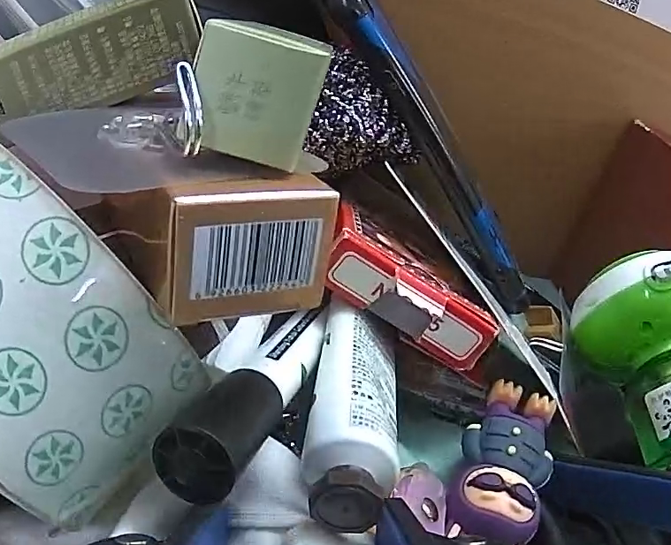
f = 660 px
Judging by eye, pixel (301,369) is seventeen centimetres from the camera.
The camera sees pixel (293,131) at a depth of eleven centimetres.
The estimated depth of pixel (507,8) from the camera is twenty-six centimetres.
